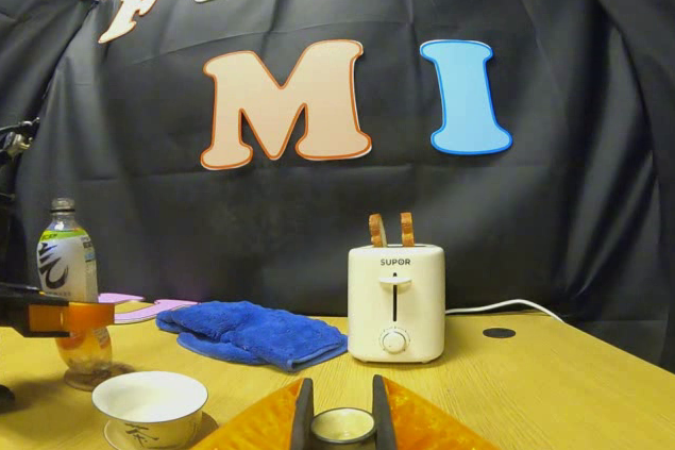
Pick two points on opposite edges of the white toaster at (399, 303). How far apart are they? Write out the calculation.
True span: about 12.5 cm
Endpoints: (348, 303), (444, 303)
Span in pixels = 444 - 348 = 96 px
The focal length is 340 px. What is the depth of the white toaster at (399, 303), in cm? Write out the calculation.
Distance from the camera = focal length * true span / span in pixels = 340 * 12.5 / 96 = 44.3 cm
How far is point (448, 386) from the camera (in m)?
0.336
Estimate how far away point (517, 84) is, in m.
0.620
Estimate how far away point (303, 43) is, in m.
0.685
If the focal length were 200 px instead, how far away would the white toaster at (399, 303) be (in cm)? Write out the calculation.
Distance from the camera = focal length * true span / span in pixels = 200 * 12.5 / 96 = 26.0 cm
